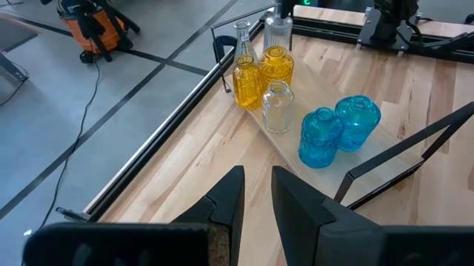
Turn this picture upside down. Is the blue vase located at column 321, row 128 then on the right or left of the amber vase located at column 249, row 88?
left
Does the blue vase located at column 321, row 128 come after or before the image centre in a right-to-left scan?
before
